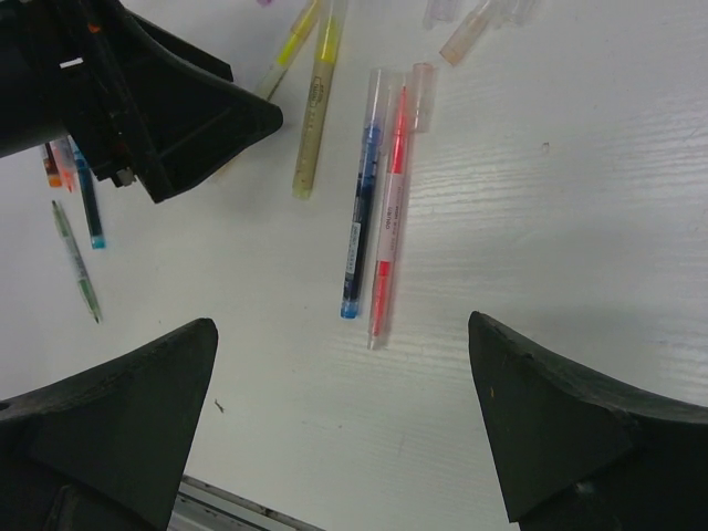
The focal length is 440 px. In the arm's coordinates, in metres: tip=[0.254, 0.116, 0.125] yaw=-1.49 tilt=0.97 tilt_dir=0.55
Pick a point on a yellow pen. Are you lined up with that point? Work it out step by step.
Yellow pen: at (303, 24)
Going straight down, the gripper lands at: (450, 296)
Offset right in the image ≈ -0.083 m
Offset up in the image ≈ 0.159 m
Image right, in the arm's axes = (cos(yaw), sin(yaw)) = (cos(-1.49), sin(-1.49)) = (0.081, -0.997)
Image up, in the arm's axes = (-sin(yaw), cos(yaw)) = (0.997, 0.081)
Move = offset right × image right + offset up × image up = -0.083 × (0.081, -0.997) + 0.159 × (0.997, 0.081) = (0.152, 0.096) m
New position = tip + move = (0.254, 0.116) + (0.152, 0.096) = (0.406, 0.212) m
Distance to move = √(0.152² + 0.096²) = 0.180 m
Lined up (within 0.02 m)? 0.180 ≥ 0.02, so no
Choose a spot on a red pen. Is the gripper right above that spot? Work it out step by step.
Red pen: at (414, 110)
Going straight down, the gripper lands at: (450, 296)
Offset right in the image ≈ -0.015 m
Offset up in the image ≈ 0.098 m
Image right, in the arm's axes = (cos(yaw), sin(yaw)) = (cos(-1.49), sin(-1.49)) = (0.081, -0.997)
Image up, in the arm's axes = (-sin(yaw), cos(yaw)) = (0.997, 0.081)
Move = offset right × image right + offset up × image up = -0.015 × (0.081, -0.997) + 0.098 × (0.997, 0.081) = (0.096, 0.023) m
New position = tip + move = (0.254, 0.116) + (0.096, 0.023) = (0.350, 0.139) m
Distance to move = √(0.096² + 0.023²) = 0.099 m
Lined up (within 0.02 m)? 0.099 ≥ 0.02, so no
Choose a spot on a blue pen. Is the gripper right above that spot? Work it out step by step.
Blue pen: at (382, 80)
Going straight down, the gripper lands at: (450, 296)
Offset right in the image ≈ -0.034 m
Offset up in the image ≈ 0.117 m
Image right, in the arm's axes = (cos(yaw), sin(yaw)) = (cos(-1.49), sin(-1.49)) = (0.081, -0.997)
Image up, in the arm's axes = (-sin(yaw), cos(yaw)) = (0.997, 0.081)
Move = offset right × image right + offset up × image up = -0.034 × (0.081, -0.997) + 0.117 × (0.997, 0.081) = (0.114, 0.043) m
New position = tip + move = (0.254, 0.116) + (0.114, 0.043) = (0.368, 0.159) m
Distance to move = √(0.114² + 0.043²) = 0.122 m
Lined up (within 0.02 m)? 0.122 ≥ 0.02, so no
